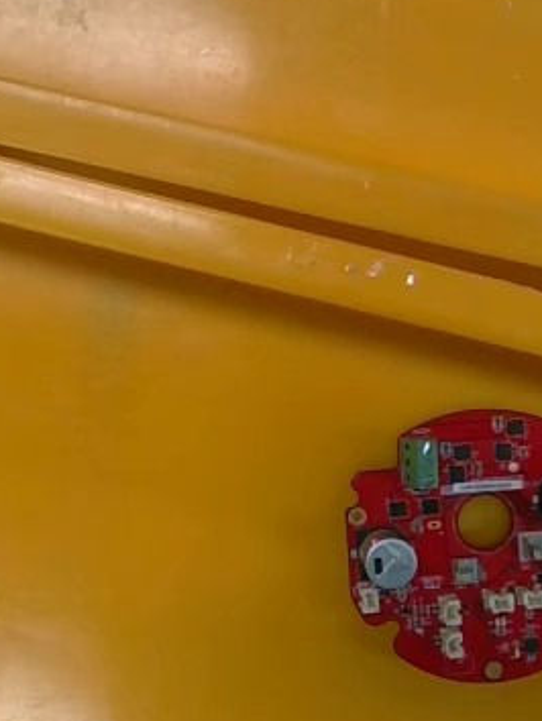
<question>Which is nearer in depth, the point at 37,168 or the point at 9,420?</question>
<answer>the point at 37,168</answer>
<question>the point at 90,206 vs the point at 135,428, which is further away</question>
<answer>the point at 135,428</answer>
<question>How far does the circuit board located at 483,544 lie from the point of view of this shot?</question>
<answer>26.8 centimetres</answer>
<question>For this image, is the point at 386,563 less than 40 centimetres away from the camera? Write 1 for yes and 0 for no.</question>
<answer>1</answer>
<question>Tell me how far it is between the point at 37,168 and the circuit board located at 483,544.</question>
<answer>18.4 centimetres</answer>
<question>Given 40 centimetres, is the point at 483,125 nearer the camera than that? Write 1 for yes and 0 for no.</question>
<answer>1</answer>
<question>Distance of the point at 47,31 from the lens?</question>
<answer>24.6 centimetres</answer>
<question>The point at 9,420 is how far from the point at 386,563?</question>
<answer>13.1 centimetres</answer>
